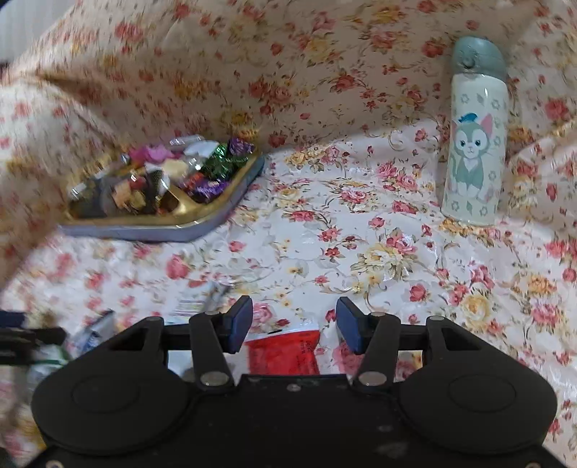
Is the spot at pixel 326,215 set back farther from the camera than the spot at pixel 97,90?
no
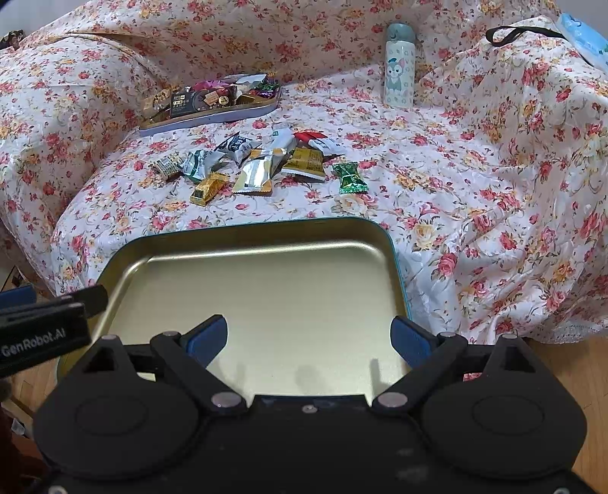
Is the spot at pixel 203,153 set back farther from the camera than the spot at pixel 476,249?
yes
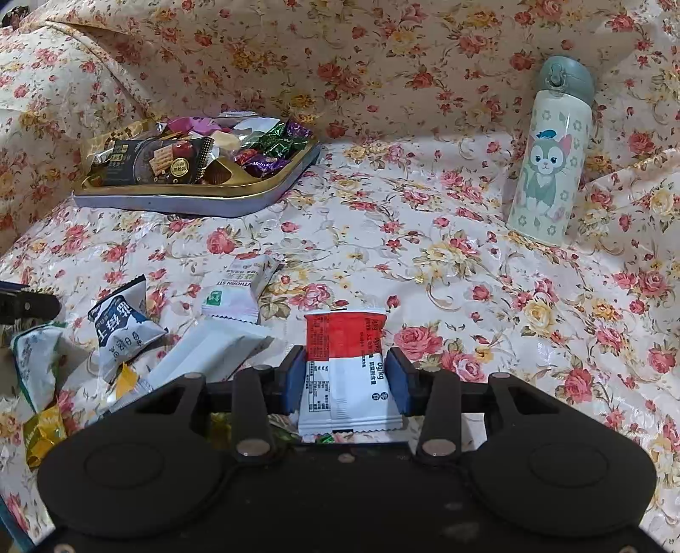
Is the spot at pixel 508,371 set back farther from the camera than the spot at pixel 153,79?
no
